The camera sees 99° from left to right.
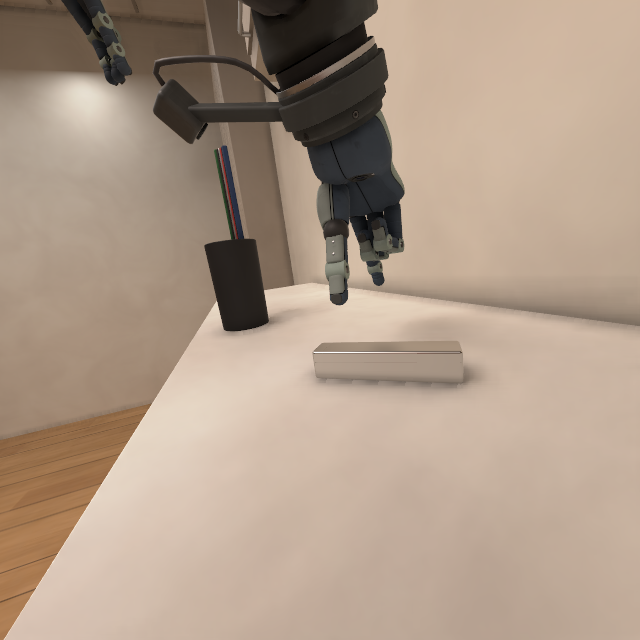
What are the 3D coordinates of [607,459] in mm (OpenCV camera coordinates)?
(107, 52, 101)

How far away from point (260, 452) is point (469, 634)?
0.309 feet

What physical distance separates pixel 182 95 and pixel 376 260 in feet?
0.573

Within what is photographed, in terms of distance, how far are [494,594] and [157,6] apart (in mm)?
3082

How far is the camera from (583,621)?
2.39 inches

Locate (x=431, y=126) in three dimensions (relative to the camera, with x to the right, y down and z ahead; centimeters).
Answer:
(15.8, -27.4, 38.4)

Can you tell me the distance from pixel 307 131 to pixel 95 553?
209mm

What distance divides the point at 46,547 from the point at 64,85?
274.2 centimetres

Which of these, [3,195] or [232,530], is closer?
[232,530]

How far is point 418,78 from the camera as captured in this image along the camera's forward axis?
0.390 m

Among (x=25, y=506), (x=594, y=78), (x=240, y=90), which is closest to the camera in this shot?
(x=594, y=78)

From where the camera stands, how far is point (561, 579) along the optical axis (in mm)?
68

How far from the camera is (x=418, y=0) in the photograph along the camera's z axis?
0.365 metres

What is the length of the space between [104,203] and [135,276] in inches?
22.16

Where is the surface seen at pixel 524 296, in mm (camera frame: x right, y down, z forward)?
(230, -26, 305)

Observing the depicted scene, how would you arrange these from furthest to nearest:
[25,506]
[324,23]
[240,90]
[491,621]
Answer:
1. [25,506]
2. [240,90]
3. [324,23]
4. [491,621]

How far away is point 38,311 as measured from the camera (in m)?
2.032

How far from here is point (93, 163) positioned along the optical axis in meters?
1.985

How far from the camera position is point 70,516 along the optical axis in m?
1.280

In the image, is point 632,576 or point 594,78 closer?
point 632,576

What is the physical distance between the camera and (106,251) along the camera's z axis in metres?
2.095

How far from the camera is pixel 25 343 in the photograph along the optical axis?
80.34 inches

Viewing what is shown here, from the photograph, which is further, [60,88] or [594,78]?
[60,88]
